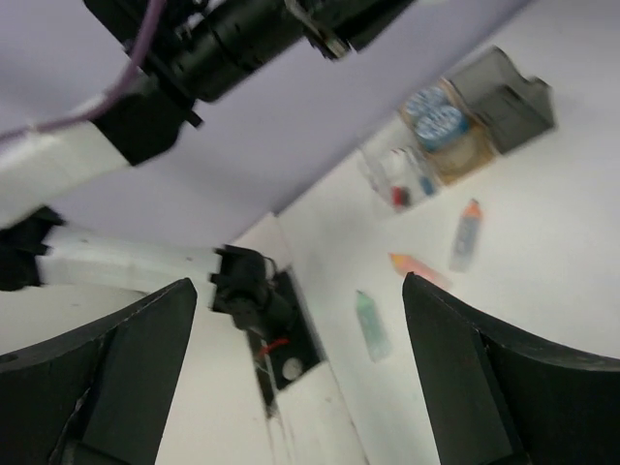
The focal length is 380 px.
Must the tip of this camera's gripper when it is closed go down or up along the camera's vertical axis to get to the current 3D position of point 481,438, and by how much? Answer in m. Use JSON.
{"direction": "down", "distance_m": 0.024}

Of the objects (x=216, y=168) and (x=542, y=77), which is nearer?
(x=542, y=77)

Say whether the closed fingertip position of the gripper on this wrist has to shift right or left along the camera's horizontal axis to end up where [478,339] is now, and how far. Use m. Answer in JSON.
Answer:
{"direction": "right", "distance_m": 0.042}

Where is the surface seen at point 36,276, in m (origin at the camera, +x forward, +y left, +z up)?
(0.426, 0.310, -0.046)

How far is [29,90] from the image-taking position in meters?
0.562

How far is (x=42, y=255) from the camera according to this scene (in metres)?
0.418

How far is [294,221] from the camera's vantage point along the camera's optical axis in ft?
2.391

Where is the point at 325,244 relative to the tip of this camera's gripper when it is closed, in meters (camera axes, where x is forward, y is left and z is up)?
(0.482, -0.027, 0.004)

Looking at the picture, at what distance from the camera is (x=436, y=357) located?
0.110 metres

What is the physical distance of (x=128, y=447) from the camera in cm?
9.5

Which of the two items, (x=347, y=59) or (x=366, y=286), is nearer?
(x=366, y=286)

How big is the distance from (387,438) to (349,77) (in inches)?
22.87

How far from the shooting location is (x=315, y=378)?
0.480 meters

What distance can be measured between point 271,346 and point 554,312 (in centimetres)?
35.5

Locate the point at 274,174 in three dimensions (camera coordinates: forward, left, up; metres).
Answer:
(0.754, 0.073, 0.119)

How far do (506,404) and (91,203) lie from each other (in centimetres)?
75.9

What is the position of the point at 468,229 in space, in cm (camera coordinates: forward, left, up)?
(47.0, -19.3, 0.8)

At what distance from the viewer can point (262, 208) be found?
78.6cm

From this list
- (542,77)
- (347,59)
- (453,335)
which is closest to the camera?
(453,335)

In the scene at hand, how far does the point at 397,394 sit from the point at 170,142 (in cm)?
33.5

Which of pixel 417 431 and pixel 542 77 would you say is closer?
pixel 417 431

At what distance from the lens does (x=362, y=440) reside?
39.8cm

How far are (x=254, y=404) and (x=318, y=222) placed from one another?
314mm

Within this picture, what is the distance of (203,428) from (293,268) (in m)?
0.273

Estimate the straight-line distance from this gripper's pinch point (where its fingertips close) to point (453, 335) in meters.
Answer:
0.067

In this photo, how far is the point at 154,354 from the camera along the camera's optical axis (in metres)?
0.111

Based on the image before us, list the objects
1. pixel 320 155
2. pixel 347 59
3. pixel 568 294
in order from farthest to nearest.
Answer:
pixel 320 155 > pixel 347 59 > pixel 568 294
